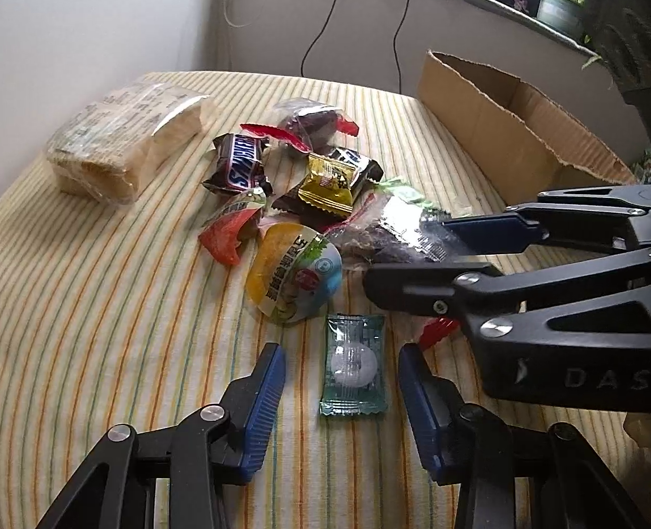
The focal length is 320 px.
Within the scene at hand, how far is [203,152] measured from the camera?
0.209m

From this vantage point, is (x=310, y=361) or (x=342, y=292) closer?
(x=310, y=361)

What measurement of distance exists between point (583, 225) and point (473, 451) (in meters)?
0.101

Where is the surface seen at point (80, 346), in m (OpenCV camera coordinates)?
(-0.107, 0.035, 0.108)

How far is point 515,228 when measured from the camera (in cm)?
12.2

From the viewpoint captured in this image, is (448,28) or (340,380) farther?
(448,28)

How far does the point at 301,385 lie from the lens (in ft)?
0.381

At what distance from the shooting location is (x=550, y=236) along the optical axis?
0.116m

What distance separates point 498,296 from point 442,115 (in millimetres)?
293

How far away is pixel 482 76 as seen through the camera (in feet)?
1.120

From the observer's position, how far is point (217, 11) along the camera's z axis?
0.482 meters

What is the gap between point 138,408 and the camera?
3.88 inches

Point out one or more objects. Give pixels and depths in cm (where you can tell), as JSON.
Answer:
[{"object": "wrapped cake", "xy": [128, 145], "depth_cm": 15.7}, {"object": "worktop", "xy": [59, 340]}, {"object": "small teal candy", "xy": [352, 366], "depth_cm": 12.0}]

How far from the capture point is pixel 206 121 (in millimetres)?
234

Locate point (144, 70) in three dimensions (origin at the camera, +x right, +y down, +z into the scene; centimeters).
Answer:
(-26.6, -27.9, 35.3)

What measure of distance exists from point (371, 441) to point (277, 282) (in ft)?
0.238

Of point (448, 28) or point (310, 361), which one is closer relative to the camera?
point (310, 361)

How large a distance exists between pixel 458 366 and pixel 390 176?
0.466ft
